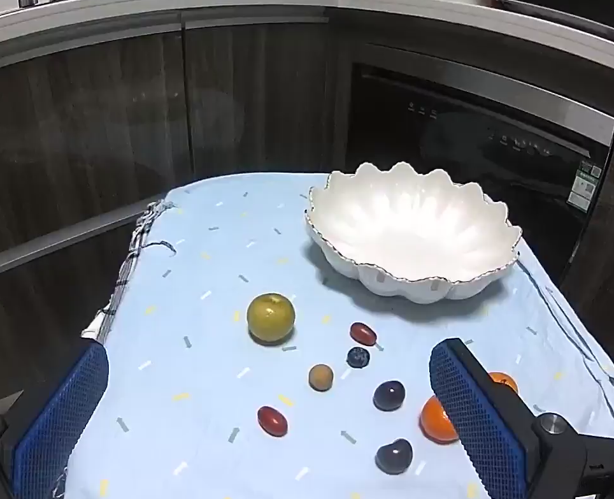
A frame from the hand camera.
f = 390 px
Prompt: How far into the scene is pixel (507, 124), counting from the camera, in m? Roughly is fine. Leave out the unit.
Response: 0.62

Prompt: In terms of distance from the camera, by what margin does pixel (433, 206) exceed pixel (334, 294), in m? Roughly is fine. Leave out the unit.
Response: 0.12

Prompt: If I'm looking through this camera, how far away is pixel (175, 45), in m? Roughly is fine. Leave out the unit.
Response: 0.58

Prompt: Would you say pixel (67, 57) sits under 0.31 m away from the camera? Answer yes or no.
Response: no

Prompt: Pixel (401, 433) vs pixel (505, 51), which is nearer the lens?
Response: pixel (401, 433)

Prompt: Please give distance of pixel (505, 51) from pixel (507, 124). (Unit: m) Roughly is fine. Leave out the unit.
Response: 0.13

